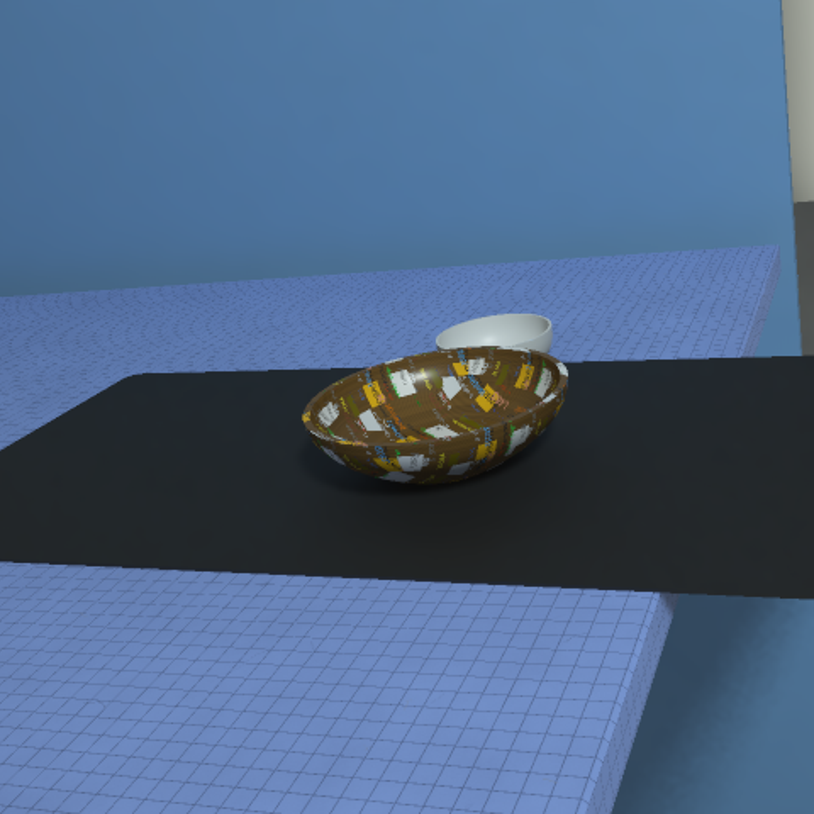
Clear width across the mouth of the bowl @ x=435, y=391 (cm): 15
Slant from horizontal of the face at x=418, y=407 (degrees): 38
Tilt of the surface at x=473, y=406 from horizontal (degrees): 35
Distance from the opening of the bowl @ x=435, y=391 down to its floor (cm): 4
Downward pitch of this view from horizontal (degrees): 20
